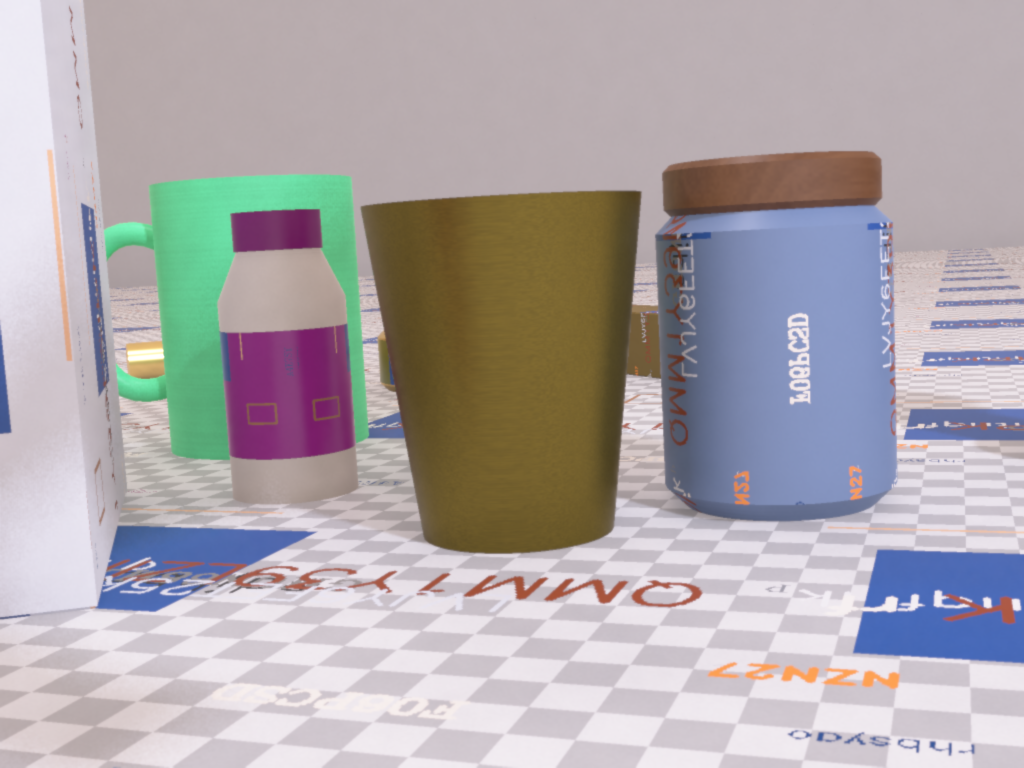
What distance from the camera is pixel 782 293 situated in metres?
0.336

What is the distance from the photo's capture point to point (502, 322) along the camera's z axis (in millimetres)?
315

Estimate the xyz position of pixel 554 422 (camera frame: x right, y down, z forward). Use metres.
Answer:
(0.011, 0.010, 0.323)

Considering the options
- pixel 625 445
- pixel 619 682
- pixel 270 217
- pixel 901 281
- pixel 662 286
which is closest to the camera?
pixel 619 682

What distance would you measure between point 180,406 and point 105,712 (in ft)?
0.974

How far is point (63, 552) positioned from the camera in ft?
0.969

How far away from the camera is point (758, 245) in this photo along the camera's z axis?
336 mm

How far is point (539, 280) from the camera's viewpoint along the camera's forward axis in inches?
12.35

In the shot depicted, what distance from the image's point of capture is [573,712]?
218 mm

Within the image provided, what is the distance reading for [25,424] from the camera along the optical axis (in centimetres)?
29.0

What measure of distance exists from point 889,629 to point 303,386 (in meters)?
0.218

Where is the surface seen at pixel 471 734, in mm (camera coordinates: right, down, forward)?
(-7, 59, 210)

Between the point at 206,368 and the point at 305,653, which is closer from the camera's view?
the point at 305,653

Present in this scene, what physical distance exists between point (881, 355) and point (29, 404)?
224 millimetres

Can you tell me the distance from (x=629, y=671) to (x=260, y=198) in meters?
0.313

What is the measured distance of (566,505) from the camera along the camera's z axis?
330 millimetres

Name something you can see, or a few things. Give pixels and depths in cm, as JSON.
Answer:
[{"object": "cup", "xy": [509, 360], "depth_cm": 31.7}, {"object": "bottle", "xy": [286, 363], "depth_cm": 40.6}]

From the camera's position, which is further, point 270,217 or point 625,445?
point 625,445
